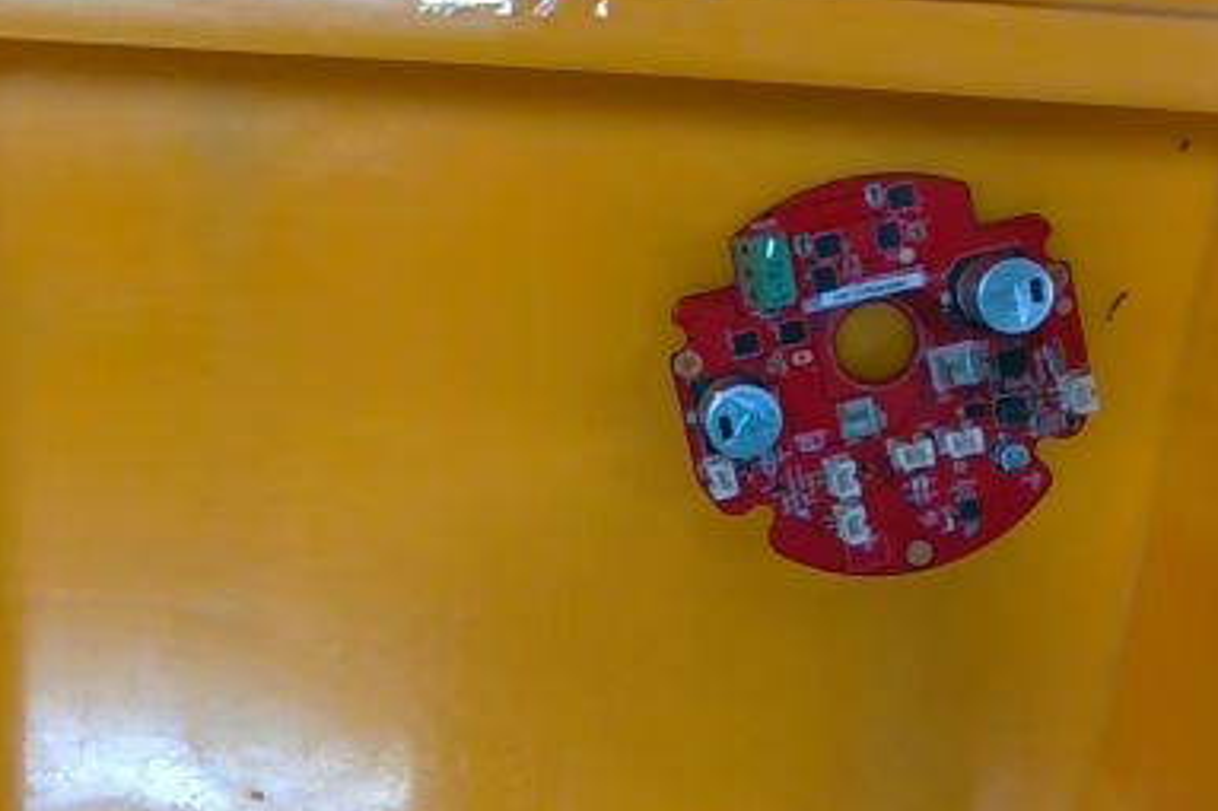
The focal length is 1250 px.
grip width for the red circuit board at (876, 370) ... 3.6 inches.
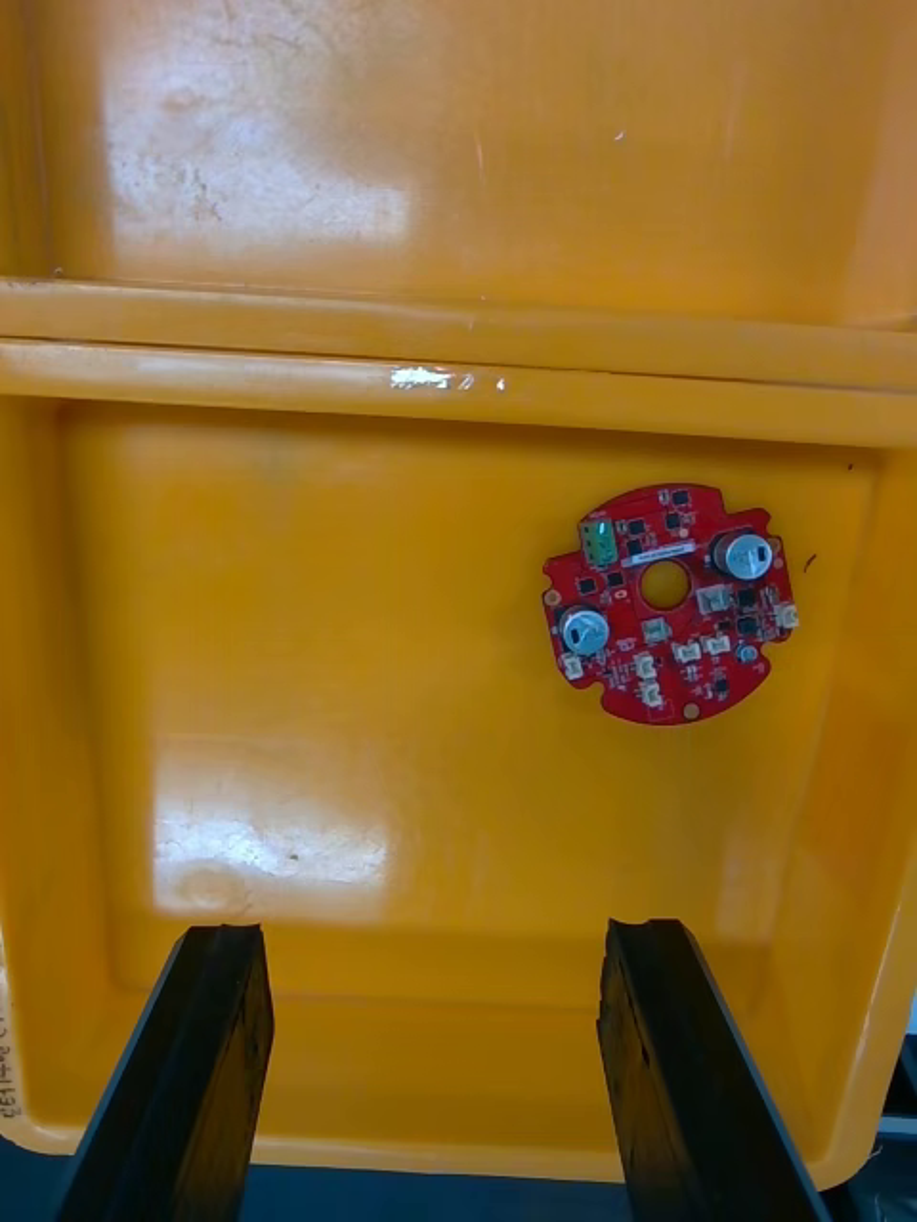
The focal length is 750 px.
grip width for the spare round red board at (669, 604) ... 3.6 inches.
